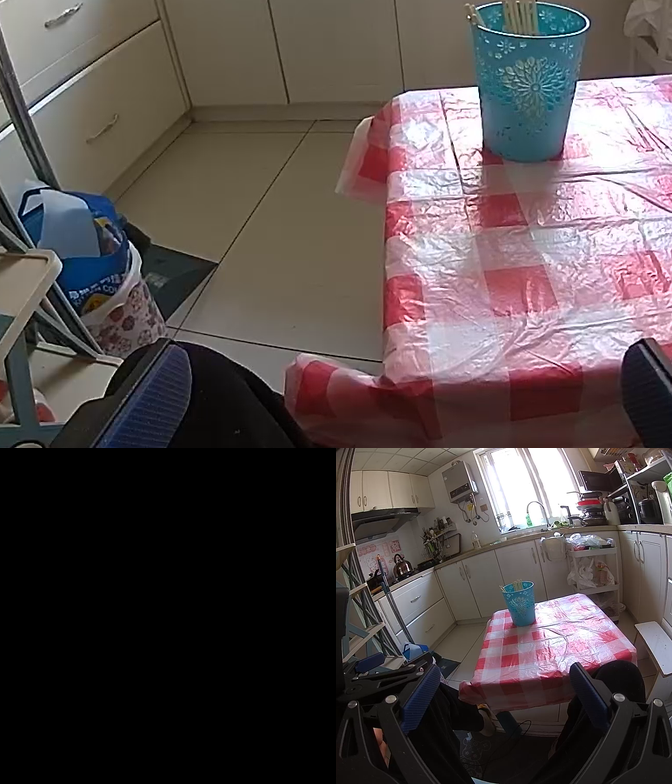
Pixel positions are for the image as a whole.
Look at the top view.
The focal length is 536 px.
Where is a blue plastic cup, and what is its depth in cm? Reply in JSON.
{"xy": [527, 90], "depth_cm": 55.6}
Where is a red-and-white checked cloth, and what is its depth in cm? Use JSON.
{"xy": [615, 262], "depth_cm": 46.3}
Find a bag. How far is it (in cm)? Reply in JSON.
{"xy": [92, 262], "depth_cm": 71.9}
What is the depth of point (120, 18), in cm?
133.4
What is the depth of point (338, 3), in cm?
140.8
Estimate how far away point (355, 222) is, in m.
1.246
